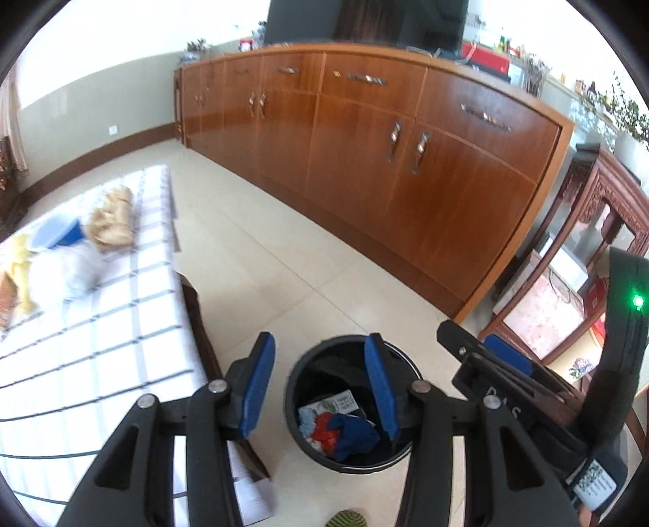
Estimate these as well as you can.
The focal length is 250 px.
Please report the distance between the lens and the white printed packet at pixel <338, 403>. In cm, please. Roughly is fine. Roughly 52 centimetres from the viewpoint.
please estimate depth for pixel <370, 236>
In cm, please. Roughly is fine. Maybe 89 centimetres.
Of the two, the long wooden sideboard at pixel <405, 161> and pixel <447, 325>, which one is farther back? the long wooden sideboard at pixel <405, 161>
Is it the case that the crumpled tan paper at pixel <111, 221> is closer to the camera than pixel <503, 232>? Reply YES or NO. YES
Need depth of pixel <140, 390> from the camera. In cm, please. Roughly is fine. Somewhere near 13 centimetres.
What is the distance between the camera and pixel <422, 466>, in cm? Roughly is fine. Maybe 4 centimetres.
